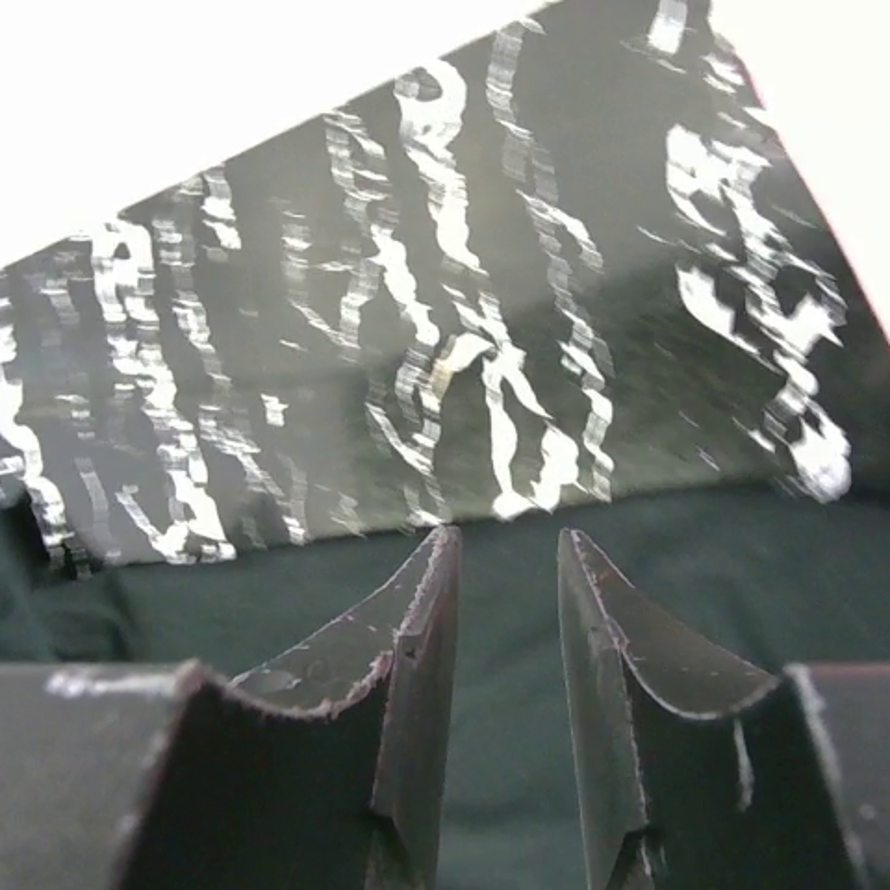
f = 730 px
How far must the jaws travel forward to reach the level of the black cloth seen at 781,579 (centimeters)? Tell me briefly.

Approximately 6.5 centimeters.

Looking at the image, how far left or right of the fingertips is the black cloth seen at 781,579 (centimeters)? Tell me briefly.

10.8 centimeters right, approximately.

